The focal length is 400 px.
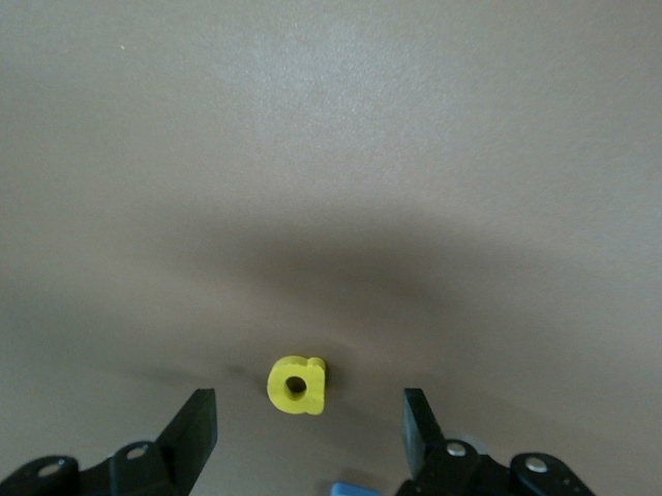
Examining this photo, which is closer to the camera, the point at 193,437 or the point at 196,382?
the point at 193,437

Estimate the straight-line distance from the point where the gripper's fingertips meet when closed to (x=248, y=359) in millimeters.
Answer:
35

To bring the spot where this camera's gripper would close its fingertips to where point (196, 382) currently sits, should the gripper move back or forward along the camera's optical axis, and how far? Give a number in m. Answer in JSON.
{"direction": "forward", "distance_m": 0.019}

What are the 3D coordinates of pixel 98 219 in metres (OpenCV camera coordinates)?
(-0.101, -0.014, 0.170)

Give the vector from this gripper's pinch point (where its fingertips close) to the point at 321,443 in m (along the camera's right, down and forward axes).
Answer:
(0.004, 0.027, 0.022)

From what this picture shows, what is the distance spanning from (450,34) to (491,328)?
118mm

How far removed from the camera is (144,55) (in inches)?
6.15

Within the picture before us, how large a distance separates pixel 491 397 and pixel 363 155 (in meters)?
0.120

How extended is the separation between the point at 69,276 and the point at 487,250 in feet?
0.594

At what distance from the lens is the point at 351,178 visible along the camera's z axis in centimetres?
16.1

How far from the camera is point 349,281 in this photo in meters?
0.170

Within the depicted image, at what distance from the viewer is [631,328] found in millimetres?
167

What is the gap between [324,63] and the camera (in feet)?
0.502

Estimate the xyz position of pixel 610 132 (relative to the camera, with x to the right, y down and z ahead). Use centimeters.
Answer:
(10.6, -4.6, 15.3)

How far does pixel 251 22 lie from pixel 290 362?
0.138 metres

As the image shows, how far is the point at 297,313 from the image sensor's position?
0.174m

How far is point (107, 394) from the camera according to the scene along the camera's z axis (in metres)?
0.187

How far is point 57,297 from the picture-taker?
17.9 cm

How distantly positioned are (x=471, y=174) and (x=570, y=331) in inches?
3.15

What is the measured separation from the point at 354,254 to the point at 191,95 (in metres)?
0.091

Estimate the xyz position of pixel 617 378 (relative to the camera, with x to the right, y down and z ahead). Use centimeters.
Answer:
(12.3, 5.5, 17.2)

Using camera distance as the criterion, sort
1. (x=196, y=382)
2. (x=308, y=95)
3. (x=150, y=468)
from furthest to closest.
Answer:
1. (x=196, y=382)
2. (x=308, y=95)
3. (x=150, y=468)

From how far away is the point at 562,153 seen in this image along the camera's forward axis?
155mm

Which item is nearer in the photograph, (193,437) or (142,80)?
(193,437)

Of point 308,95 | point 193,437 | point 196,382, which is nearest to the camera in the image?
point 193,437

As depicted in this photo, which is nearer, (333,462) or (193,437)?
(193,437)

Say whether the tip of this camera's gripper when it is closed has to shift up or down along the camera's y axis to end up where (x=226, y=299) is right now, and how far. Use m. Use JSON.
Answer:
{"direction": "up", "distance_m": 0.042}
